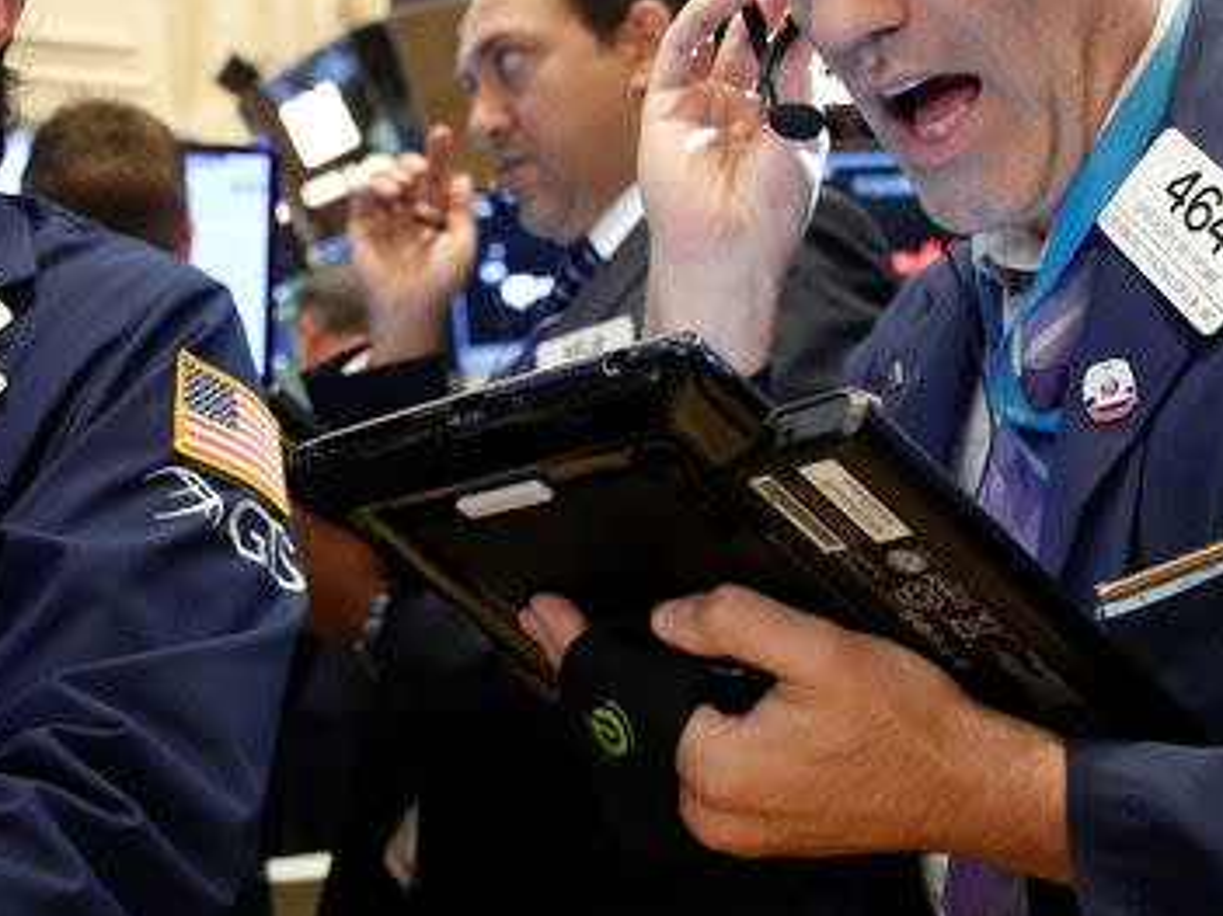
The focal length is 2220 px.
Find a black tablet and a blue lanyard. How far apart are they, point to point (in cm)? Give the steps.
Black tablet: pixel (716, 517), depth ≈ 79.7 cm
Blue lanyard: pixel (1078, 224), depth ≈ 97.8 cm
Offset in the image plane ≈ 21.9 cm
Depth offset = 97.8 − 79.7 = 18.1 cm
Distance = √(offset in the image plane² + depth offset²) = √(21.9² + 18.1²) = 28.4 cm
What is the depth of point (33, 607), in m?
0.917
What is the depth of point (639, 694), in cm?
86.5
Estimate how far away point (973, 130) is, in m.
1.013
